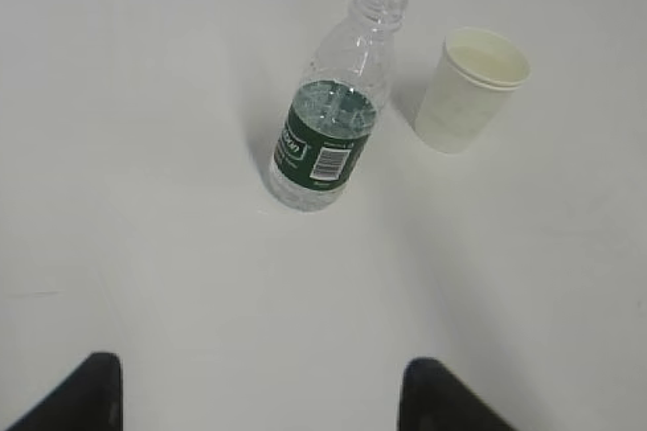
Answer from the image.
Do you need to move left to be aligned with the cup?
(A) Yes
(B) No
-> (B) No
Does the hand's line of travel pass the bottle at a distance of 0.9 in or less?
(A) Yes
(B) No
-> (B) No
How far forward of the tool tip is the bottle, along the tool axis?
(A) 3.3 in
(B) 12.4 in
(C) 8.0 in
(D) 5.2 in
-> (B) 12.4 in
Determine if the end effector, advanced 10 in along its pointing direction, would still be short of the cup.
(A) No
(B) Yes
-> (B) Yes
